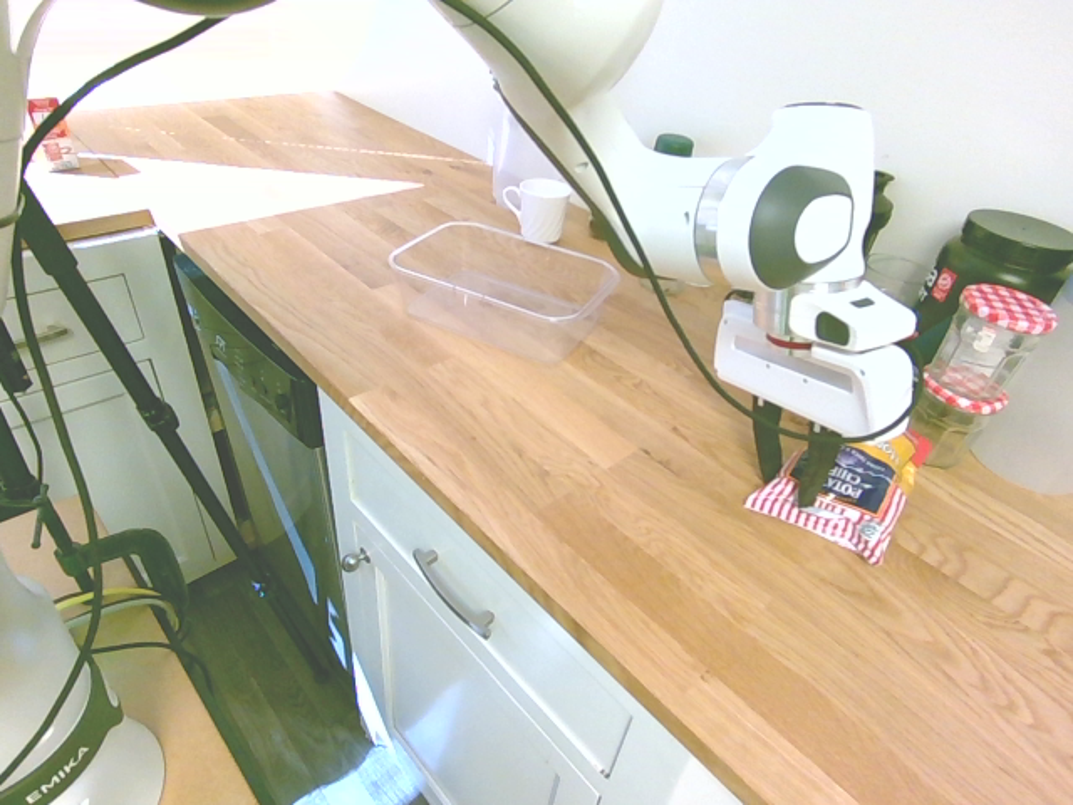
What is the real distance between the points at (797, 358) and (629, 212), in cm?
20.0
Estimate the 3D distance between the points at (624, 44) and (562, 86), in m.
0.037
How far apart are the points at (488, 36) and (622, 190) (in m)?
0.204
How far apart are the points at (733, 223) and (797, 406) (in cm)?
21.0
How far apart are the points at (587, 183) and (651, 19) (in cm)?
16.5
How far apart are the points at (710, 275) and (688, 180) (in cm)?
7.2
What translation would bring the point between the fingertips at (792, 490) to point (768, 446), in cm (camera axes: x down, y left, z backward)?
-4.2, 2.1, -0.7
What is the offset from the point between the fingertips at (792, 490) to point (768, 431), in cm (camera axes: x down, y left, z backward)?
-5.7, 2.3, 0.0
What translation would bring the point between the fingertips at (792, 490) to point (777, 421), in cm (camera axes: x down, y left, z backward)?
-6.7, 1.5, 0.0
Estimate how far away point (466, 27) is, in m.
0.317
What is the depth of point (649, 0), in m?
0.306
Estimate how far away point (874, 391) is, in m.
0.495
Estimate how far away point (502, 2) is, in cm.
29.5
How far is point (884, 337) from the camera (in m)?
0.489
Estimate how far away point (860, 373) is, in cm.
50.0
